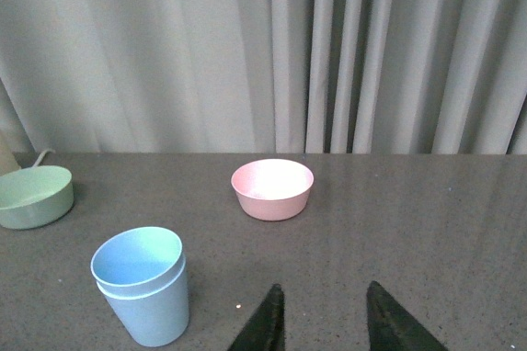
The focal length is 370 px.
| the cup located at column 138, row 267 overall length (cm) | 11.1 |
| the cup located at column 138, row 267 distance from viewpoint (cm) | 35.7 |
